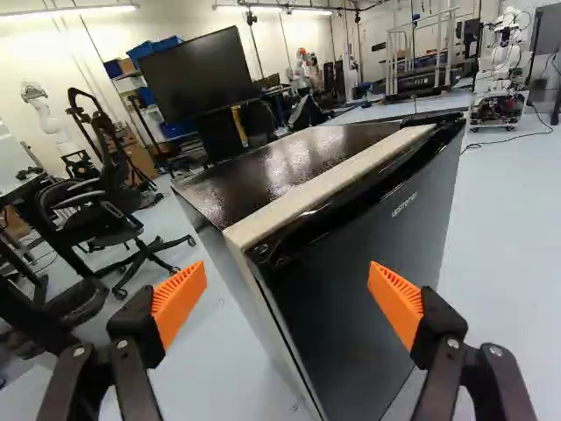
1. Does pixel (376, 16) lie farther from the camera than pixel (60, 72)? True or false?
True
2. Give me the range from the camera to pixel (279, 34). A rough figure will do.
6.1 metres
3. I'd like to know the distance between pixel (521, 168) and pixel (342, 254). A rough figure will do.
2.4 metres
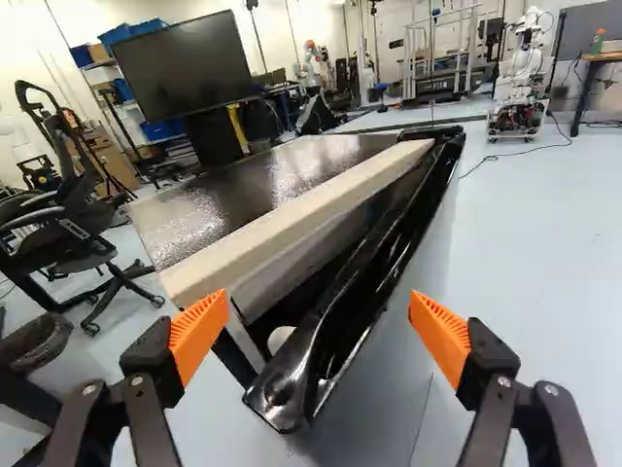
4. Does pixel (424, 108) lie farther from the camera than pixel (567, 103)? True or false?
True
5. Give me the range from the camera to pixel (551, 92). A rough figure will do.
2.7 metres
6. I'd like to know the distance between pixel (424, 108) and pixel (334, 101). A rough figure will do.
3.3 metres
